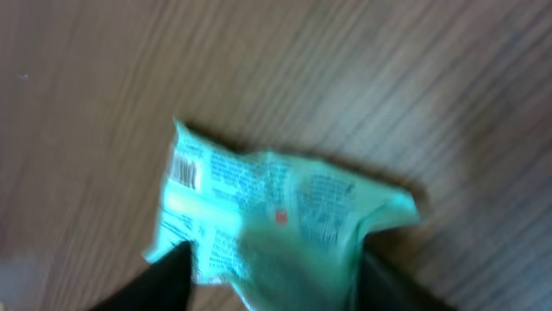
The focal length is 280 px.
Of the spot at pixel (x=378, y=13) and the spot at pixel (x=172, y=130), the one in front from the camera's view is the spot at pixel (x=378, y=13).
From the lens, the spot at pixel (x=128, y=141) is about 19.2 centimeters away.
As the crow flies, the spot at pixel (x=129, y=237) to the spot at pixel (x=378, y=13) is 20.4 centimeters.
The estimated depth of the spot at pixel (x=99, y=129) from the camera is 20.7 centimeters.
